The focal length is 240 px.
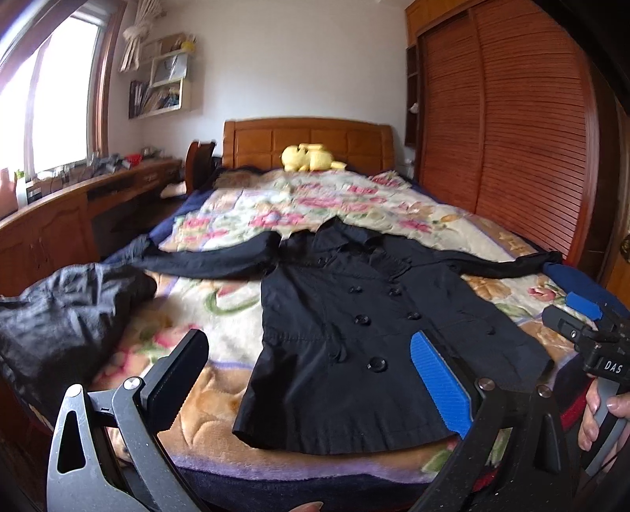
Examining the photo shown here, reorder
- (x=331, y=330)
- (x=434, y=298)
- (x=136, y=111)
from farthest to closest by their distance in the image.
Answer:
(x=136, y=111), (x=434, y=298), (x=331, y=330)

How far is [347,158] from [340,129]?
243mm

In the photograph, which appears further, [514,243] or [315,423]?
[514,243]

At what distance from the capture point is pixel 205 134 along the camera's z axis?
5.520 ft

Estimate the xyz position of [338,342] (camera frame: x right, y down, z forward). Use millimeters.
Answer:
(42, 106, 318)

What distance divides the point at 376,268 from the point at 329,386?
338mm

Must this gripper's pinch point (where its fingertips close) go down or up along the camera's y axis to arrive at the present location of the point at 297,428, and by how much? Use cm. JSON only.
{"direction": "down", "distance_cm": 12.3}

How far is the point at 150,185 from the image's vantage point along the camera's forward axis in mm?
1267

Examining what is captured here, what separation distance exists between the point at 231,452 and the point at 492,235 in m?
0.880

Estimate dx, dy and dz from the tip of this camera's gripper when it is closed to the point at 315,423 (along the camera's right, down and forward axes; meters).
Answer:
(0.008, 0.121, 0.071)

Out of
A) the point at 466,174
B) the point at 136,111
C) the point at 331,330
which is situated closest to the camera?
the point at 331,330

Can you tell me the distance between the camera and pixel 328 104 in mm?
1635

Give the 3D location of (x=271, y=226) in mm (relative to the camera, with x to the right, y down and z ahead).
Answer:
(-116, -123, 771)

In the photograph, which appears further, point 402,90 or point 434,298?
point 402,90

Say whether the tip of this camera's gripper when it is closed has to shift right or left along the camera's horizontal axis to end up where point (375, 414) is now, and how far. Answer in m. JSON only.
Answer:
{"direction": "right", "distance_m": 0.070}

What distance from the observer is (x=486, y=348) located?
0.268 meters

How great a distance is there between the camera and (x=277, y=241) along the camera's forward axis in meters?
0.554

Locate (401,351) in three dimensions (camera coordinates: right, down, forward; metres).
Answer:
(0.126, 0.117, 0.293)

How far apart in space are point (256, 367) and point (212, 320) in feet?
0.455

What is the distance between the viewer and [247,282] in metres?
0.466

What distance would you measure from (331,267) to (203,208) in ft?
2.363

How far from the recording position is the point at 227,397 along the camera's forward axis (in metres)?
0.229

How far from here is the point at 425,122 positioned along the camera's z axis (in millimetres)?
1332

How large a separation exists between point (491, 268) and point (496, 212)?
0.587 m

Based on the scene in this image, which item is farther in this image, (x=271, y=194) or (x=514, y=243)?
(x=271, y=194)

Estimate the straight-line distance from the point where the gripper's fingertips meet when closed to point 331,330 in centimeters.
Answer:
22.2

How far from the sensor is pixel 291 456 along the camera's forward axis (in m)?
0.173
